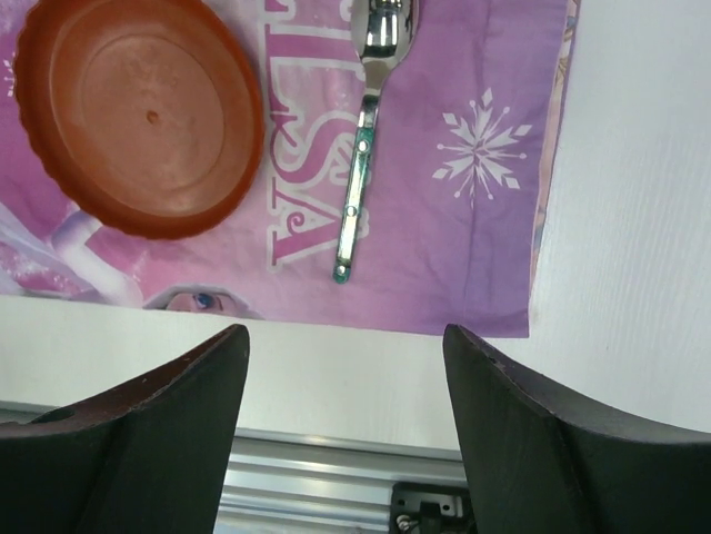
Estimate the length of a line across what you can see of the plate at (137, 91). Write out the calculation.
Actual size ≈ 17.2 cm
Opposite edges: (20, 119), (262, 119)
Size in pixels = 262 - 20 = 242 px
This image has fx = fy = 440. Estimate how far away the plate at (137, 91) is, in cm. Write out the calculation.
Depth = focal length * actual size / size in pixels = 440 * 17.2 / 242 = 31.3 cm
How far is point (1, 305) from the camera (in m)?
0.381
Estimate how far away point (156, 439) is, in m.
0.078
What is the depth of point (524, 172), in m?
0.295
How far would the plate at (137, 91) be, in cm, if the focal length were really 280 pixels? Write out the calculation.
Depth = focal length * actual size / size in pixels = 280 * 17.2 / 242 = 19.9 cm
